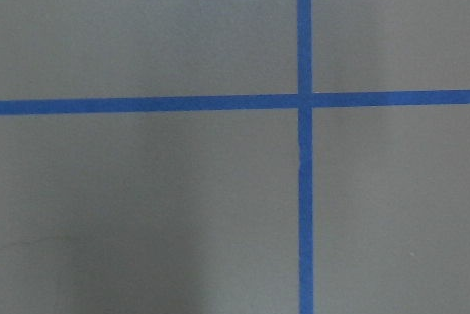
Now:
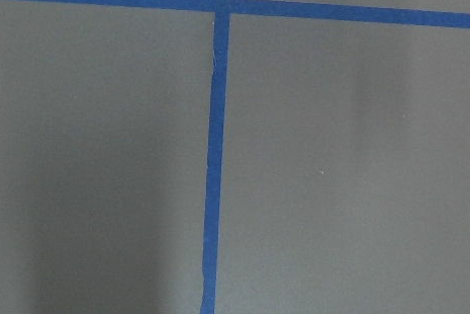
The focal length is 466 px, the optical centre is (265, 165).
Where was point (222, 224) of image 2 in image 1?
[320, 312]
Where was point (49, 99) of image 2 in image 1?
[145, 205]
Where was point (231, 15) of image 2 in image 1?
[313, 110]
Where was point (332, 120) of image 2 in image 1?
[418, 202]
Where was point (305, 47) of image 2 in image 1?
[387, 134]
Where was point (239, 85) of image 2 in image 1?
[326, 176]
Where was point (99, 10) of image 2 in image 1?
[188, 116]
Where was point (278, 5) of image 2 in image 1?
[357, 97]
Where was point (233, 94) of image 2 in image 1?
[321, 185]
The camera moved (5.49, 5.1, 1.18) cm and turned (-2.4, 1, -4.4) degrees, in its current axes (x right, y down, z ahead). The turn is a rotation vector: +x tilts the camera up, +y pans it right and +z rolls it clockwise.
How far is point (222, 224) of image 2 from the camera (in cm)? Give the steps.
Same point in image 1: (320, 312)
Lens distortion: small
Corrected for the turn = (320, 312) rotated by (2.4, -1, 4.4) degrees = (301, 294)
Shift in x = 301 - 222 = 79 px
Pixels from centre = 301 - 265 = 36 px
Depth = (focal length * move right - pixels from centre * move ahead) / shift = (466 * 5.49 - 36 * 1.18) / 79 = (2558.34 - 42.48) / 79 = 2515.86 / 79 = 31.8 cm
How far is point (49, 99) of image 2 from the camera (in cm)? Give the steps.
Same point in image 1: (145, 205)
Lens distortion: small
Corrected for the turn = (145, 205) rotated by (2.4, -1, 4.4) degrees = (135, 176)
Shift in x = 135 - 49 = 86 px
Pixels from centre = 135 - 265 = -130 px
Depth = (focal length * move right - pixels from centre * move ahead) / shift = (466 * 5.49 - (-130) * 1.18) / 86 = (2558.34 - (-153.4)) / 86 = 2711.74 / 86 = 31.5 cm
